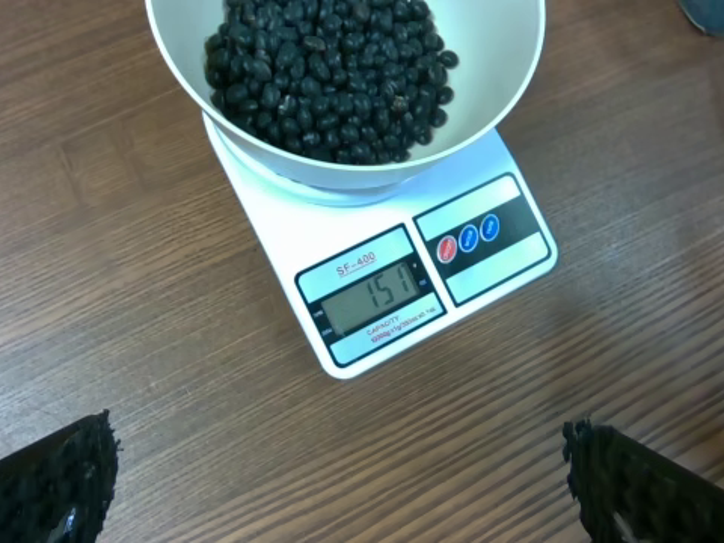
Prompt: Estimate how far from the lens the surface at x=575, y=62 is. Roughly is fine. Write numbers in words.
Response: thirty-three centimetres

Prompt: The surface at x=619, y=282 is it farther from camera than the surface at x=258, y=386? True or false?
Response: true

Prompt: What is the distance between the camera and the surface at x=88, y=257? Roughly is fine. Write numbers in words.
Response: twenty-seven centimetres

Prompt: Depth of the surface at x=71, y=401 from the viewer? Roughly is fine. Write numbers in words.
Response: twenty-five centimetres

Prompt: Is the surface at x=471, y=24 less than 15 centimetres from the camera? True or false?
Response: false

